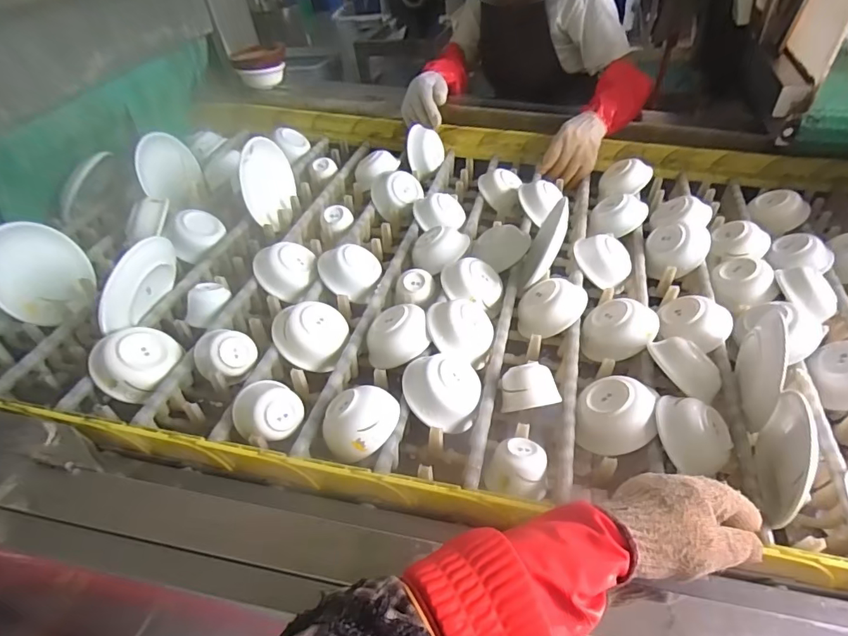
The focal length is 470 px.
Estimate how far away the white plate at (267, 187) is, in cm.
90.2
